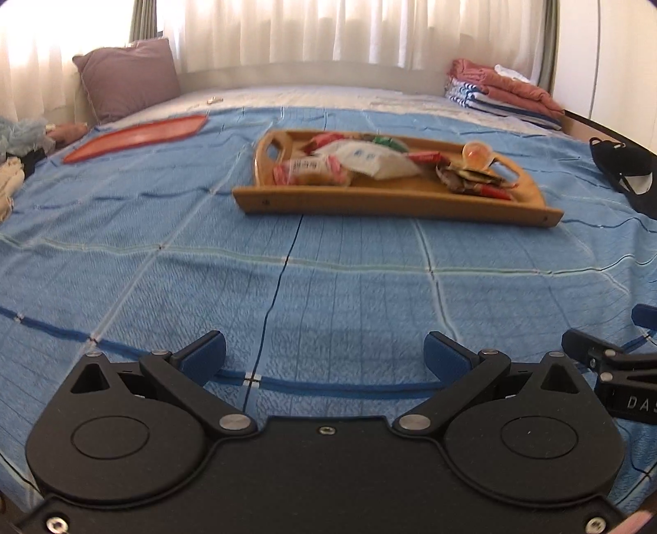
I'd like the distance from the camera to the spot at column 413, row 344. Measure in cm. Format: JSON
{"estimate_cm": 16.9}
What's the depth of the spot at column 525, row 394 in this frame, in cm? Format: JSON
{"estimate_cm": 6.2}
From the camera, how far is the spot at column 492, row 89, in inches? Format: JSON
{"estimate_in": 42.9}
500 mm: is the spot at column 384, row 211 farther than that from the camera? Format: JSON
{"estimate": false}
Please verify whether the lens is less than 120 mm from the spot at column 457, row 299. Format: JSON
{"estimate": false}
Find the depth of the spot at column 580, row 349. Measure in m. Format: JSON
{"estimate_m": 0.131}
